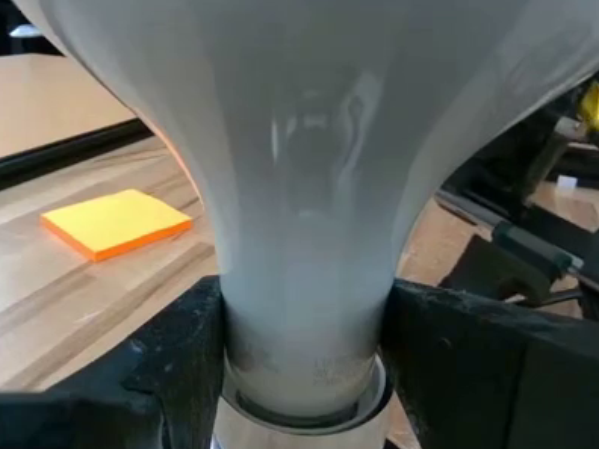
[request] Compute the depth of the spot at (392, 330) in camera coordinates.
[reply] ~10.0 cm
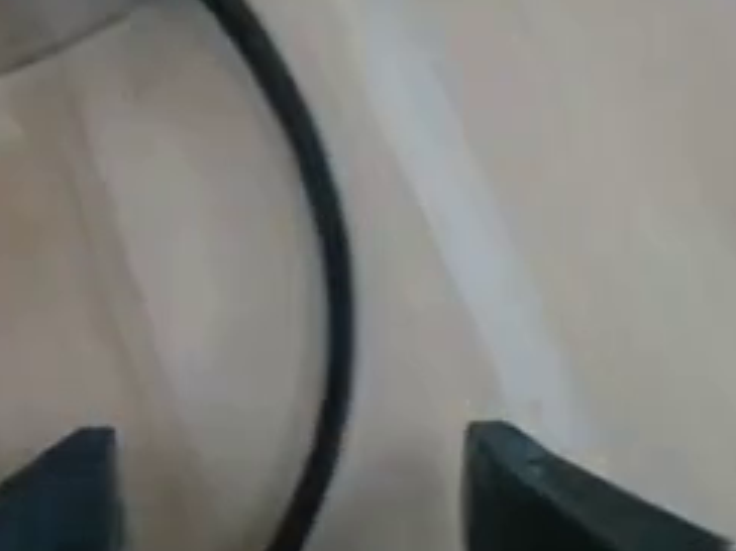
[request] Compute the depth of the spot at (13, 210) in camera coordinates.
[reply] ~11.0 cm
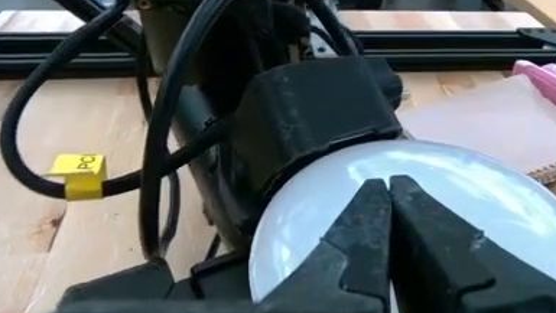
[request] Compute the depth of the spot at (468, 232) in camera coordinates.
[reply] ~7.4 cm
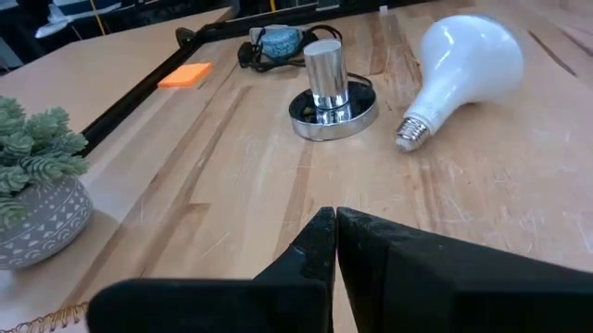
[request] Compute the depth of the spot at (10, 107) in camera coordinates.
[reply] ~24.1 cm
